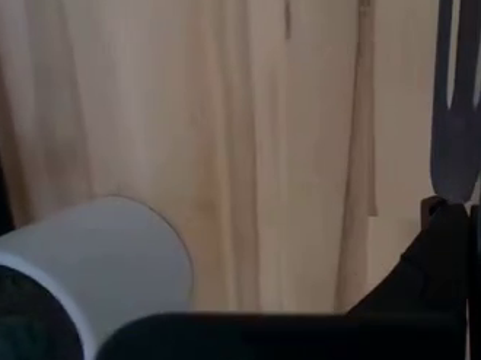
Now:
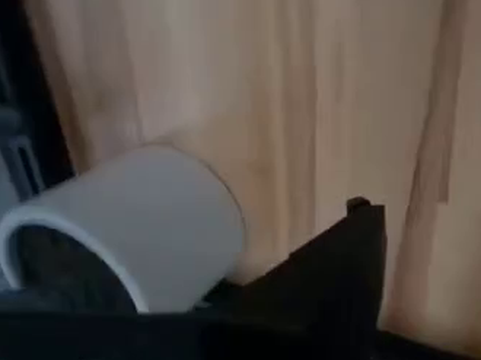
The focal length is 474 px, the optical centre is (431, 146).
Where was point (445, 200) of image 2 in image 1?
[374, 213]
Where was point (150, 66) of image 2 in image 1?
[102, 119]
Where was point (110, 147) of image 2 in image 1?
[57, 203]
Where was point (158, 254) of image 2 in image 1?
[106, 289]
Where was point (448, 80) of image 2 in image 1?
[365, 106]
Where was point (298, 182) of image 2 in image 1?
[241, 215]
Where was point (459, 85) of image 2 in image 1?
[375, 109]
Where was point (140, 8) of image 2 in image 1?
[94, 67]
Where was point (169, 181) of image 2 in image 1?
[118, 222]
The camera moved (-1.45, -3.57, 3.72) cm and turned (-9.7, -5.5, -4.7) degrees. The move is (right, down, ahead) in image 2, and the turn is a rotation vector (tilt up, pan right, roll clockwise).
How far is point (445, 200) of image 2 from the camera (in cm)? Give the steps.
Match in image 1: (374, 213)
Lens distortion: small
Without the rotation = (374, 213) rotated by (9.7, 5.5, 4.7) degrees = (418, 129)
Disparity in y = 129 - 200 = -71 px
Pixels from centre = 129 - 146 = -17 px
Depth = (focal length * move down - pixels from centre * move ahead) / disparity = (474 * (-3.57) - (-17) * 3.72) / (-71) = (-1692.18 - (-63.24)) / (-71) = -1628.94 / (-71) = 22.9 cm
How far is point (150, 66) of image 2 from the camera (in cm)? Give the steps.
Match in image 1: (102, 119)
Lens distortion: small
Without the rotation = (102, 119) rotated by (9.7, 5.5, 4.7) degrees = (164, 16)
Disparity in y = 16 - 66 = -50 px
Pixels from centre = 16 - 146 = -130 px
Depth = (focal length * move down - pixels from centre * move ahead) / disparity = (474 * (-3.57) - (-130) * 3.72) / (-50) = (-1692.18 - (-483.6)) / (-50) = -1208.58 / (-50) = 24.2 cm
